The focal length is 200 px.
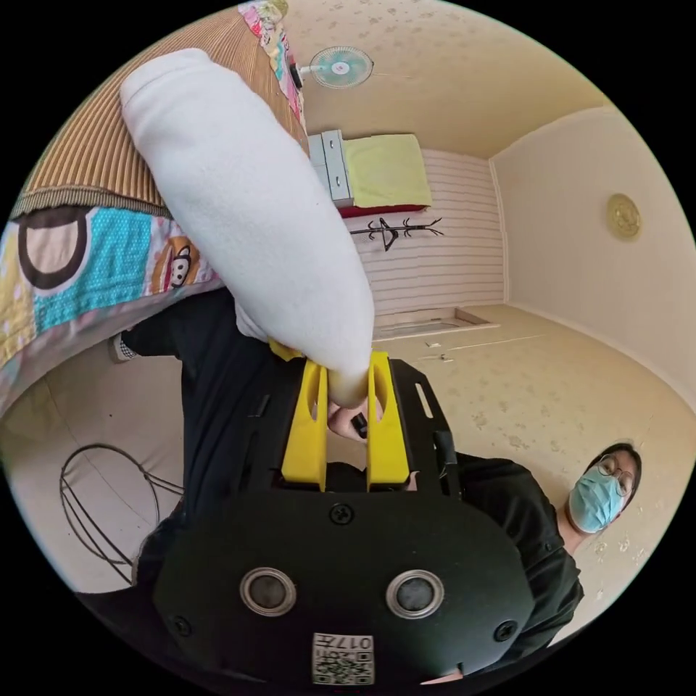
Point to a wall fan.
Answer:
(341, 67)

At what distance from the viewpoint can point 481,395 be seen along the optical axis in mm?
1046

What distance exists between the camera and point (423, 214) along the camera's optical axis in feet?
8.333

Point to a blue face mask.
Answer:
(591, 500)

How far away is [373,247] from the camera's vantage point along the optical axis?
9.100ft

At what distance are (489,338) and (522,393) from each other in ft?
3.483

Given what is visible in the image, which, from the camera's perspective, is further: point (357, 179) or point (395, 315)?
point (395, 315)

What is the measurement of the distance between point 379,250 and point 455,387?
2.407m

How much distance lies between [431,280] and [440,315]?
2.149 ft

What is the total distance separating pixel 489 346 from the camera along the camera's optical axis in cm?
166.7

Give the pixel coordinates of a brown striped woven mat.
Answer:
(87, 159)

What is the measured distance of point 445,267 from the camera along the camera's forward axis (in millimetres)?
2956

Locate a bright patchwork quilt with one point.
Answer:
(94, 254)

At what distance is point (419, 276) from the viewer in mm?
3018

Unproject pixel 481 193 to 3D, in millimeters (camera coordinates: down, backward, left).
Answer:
(-2722, -2354, -2193)

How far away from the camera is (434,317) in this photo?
3364mm

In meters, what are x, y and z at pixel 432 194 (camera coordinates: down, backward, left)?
(-2.456, -2.392, -1.248)

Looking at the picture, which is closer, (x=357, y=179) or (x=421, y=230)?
(x=357, y=179)

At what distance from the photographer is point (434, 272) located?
299.0 centimetres

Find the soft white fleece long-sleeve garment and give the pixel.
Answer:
(246, 210)

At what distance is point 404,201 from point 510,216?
2063 millimetres

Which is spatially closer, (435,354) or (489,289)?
(435,354)
